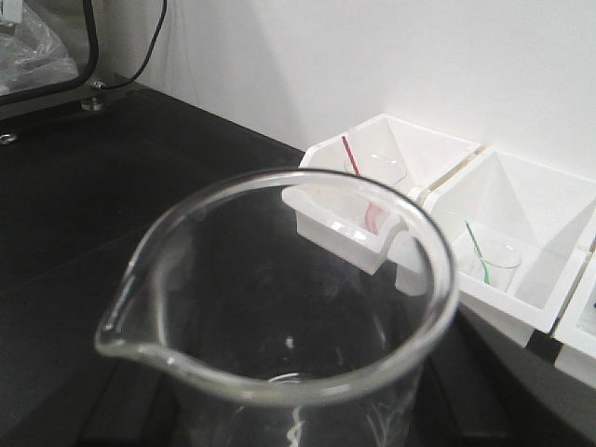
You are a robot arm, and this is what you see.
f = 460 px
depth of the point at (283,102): 81.8 centimetres
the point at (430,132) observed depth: 65.3 centimetres
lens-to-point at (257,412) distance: 7.6 centimetres
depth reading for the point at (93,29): 84.4 centimetres
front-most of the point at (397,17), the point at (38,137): the point at (397,17)
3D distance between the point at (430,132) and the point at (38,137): 65.6 centimetres
